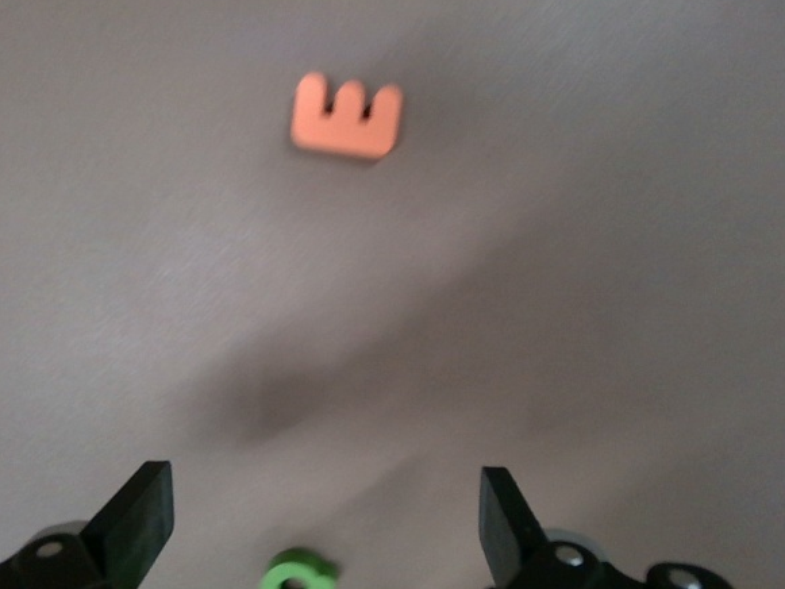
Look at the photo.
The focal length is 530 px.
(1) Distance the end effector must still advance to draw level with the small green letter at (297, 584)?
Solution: 0.03 m
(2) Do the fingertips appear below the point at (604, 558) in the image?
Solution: no
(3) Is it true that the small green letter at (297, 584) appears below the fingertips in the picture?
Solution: yes
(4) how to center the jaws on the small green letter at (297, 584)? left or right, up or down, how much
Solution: left: 0.01 m, then down: 0.05 m
